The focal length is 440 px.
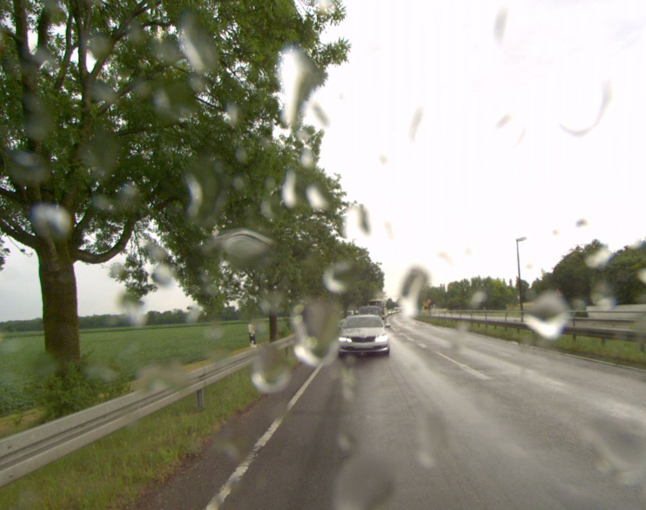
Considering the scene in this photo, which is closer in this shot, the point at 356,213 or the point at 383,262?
the point at 356,213

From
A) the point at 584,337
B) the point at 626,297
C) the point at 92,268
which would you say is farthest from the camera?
the point at 626,297

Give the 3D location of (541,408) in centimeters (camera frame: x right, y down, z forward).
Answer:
(350, 243, 647)

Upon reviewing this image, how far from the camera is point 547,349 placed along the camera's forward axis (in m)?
15.3

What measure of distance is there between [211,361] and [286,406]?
20950 millimetres

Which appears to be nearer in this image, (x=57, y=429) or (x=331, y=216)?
(x=57, y=429)

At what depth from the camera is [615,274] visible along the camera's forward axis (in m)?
29.4

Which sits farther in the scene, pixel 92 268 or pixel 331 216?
pixel 331 216

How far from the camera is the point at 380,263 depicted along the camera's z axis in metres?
68.9

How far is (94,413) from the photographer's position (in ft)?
27.7

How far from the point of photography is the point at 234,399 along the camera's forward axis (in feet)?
25.6

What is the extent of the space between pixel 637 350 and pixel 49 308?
49.2ft

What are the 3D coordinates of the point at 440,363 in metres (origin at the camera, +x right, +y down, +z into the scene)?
(3.52, 3.22, 12.50)

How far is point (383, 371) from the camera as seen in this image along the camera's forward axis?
11.5 metres

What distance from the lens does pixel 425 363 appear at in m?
12.5

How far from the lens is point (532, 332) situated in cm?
2072

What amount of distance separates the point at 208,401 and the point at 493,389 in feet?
18.2

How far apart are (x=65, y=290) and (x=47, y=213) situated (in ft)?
5.09

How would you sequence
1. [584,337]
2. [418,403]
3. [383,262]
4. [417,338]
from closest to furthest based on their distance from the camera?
1. [418,403]
2. [584,337]
3. [417,338]
4. [383,262]

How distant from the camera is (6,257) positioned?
1324cm

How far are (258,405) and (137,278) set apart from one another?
8.57 metres

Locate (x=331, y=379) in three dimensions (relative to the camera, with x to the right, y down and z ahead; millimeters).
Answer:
(251, 3051, 10449)

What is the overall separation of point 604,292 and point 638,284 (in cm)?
311
